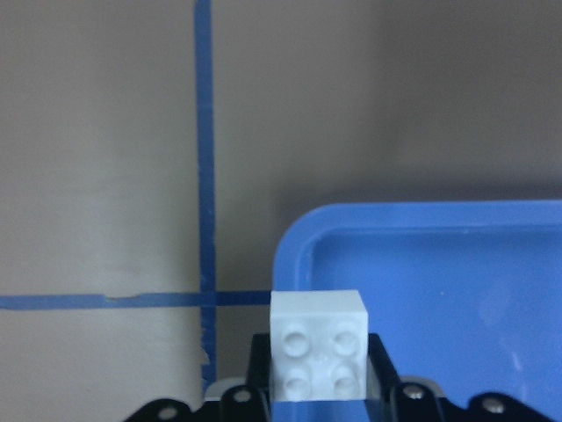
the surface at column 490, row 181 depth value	24.1 cm.
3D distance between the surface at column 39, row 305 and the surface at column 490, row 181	28.1 cm.
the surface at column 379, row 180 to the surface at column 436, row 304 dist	8.8 cm.
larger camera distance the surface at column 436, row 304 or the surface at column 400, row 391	The surface at column 436, row 304.
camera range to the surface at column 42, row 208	23.6 cm.
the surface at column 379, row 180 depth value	23.8 cm.
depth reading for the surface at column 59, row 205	23.6 cm.
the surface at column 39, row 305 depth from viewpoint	24.7 cm.
